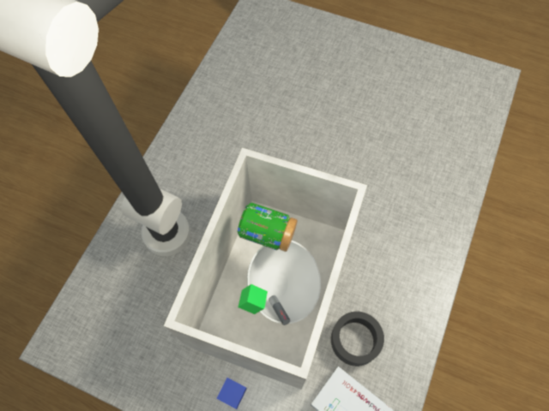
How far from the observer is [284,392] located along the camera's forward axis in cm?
103.2

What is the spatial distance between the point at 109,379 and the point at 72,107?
634 mm

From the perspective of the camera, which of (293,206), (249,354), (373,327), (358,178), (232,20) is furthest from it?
(232,20)

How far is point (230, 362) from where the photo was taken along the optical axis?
3.451 feet

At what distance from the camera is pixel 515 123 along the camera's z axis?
207.3cm

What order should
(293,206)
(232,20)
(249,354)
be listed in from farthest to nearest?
(232,20), (293,206), (249,354)

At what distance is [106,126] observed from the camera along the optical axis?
2.338 ft

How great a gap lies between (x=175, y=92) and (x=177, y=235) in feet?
3.87

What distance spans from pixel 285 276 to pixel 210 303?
179 millimetres

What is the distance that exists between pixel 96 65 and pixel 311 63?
1.25 metres

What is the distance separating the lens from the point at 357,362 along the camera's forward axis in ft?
3.31

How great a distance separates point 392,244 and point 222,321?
423 millimetres

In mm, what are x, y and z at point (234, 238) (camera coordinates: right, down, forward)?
(-91, 76, 1150)

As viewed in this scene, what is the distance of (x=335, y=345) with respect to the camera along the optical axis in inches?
40.27

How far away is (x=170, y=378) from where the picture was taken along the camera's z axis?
1045 millimetres

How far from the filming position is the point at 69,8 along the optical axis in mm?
531

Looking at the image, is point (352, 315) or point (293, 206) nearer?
point (352, 315)

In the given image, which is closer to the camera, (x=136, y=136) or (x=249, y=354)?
(x=249, y=354)

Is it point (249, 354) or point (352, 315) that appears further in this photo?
point (352, 315)

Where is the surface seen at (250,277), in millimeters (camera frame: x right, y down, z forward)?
(-49, 146, 1013)

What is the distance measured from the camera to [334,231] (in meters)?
1.17

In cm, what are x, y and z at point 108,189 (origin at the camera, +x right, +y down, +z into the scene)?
(-65.3, -6.2, 197.2)

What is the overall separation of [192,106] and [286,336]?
646 mm
